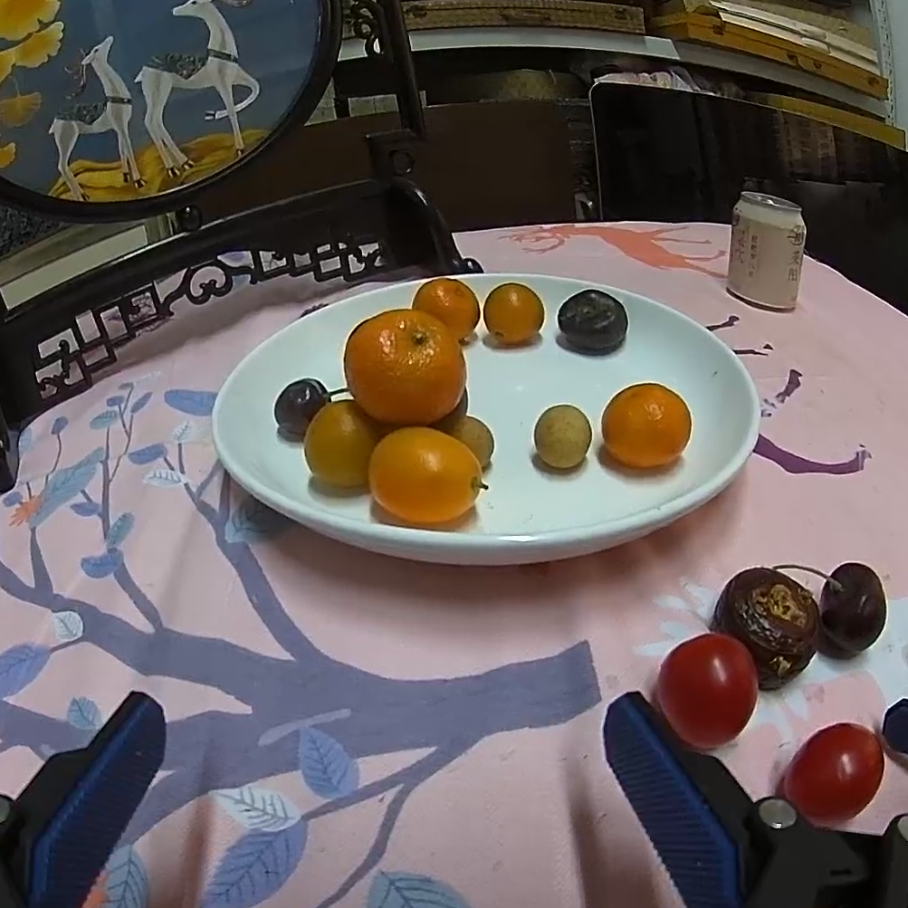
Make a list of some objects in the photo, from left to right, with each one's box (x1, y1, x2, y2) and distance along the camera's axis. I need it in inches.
- white plate: [213, 274, 760, 565]; 8.1 in
- dark brown dried fruit: [558, 289, 628, 355]; 11.1 in
- red cherry tomato: [655, 633, 758, 750]; 5.0 in
- dark brown dried fruit: [712, 567, 819, 691]; 5.6 in
- white beverage can: [727, 191, 807, 311]; 11.8 in

